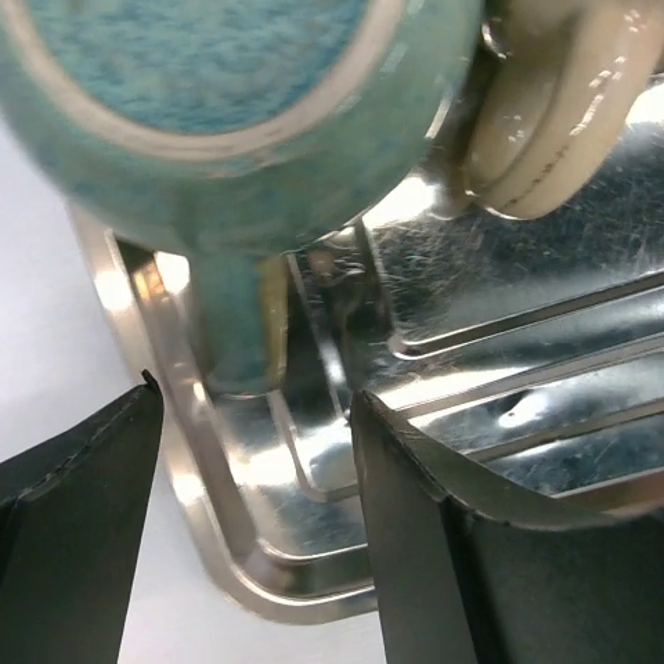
Operator: Would a block dropped immediately to the image-left of the beige mug at 580,58 crowd the space between the beige mug at 580,58 and the teal cup at 226,130? Format: JSON
Robot: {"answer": "yes"}
Operator: If this image were projected onto a see-through screen, is the beige mug at 580,58 on the right or left for viewers on the projector's side? Format: JSON
Robot: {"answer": "right"}
